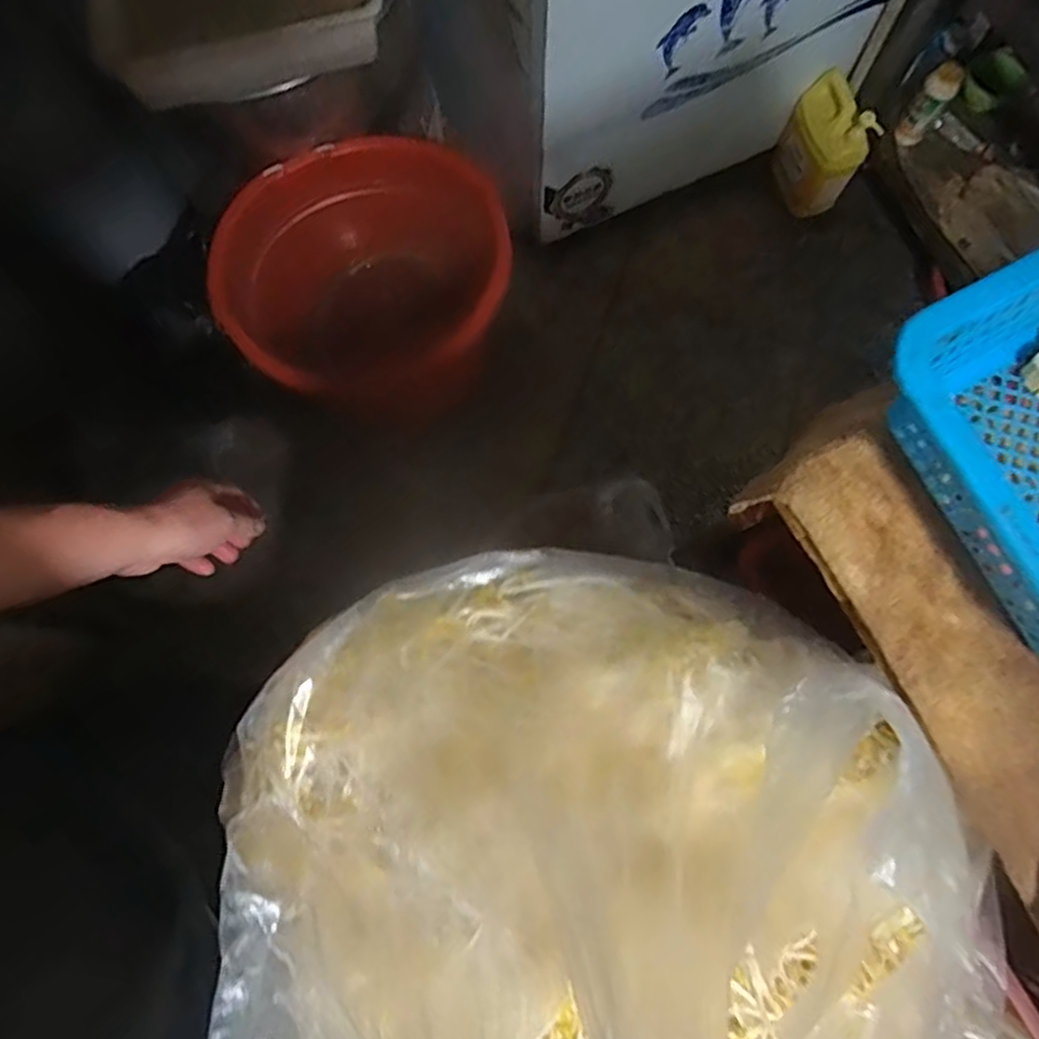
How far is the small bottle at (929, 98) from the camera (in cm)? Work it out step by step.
Edge pixels: (960, 63), (896, 144)
Real span ≈ 19.8 cm
Span in pixels = √((960 − 896)² + (144 − 63)²) = 103 px
Focal length ≈ 680 px
Depth = focal length × real span ÷ span in pixels = 680 × 19.8 ÷ 103 = 130.7 cm
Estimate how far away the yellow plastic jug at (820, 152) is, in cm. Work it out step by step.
Edge pixels: (854, 95), (782, 198)
Real span ≈ 26.4 cm
Span in pixels = √((854 − 782)² + (198 − 95)²) = 126 px
Depth = focal length × real span ÷ span in pixels = 680 × 26.4 ÷ 126 = 142.5 cm
